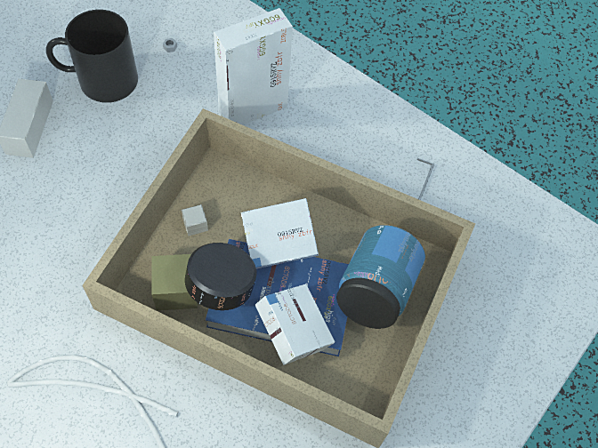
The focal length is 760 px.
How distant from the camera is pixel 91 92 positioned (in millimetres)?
1121

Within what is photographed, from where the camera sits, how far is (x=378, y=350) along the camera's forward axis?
0.97 metres

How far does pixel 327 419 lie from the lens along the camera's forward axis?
90.6 cm

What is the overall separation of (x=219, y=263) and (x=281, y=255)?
0.276 feet

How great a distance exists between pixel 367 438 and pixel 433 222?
29.2 centimetres

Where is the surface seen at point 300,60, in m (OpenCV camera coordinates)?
(0.002, -0.259, 1.194)

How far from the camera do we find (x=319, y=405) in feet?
2.87

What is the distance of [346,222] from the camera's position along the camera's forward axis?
1.05 meters

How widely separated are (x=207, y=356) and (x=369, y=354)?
8.11 inches

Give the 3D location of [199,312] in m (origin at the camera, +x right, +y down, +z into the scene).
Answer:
(-0.128, 0.115, 0.979)

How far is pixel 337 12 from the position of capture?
217.5cm

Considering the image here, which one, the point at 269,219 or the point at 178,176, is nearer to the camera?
the point at 269,219

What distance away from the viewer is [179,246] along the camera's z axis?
3.355ft

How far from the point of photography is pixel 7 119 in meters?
1.05

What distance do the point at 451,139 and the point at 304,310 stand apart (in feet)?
1.25

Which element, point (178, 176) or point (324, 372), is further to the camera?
point (178, 176)

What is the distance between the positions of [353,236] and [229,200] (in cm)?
18.1

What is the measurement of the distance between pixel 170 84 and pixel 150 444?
0.54m

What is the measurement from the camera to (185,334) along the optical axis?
34.95 inches

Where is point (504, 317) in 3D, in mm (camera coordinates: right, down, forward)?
(270, 124, 1001)
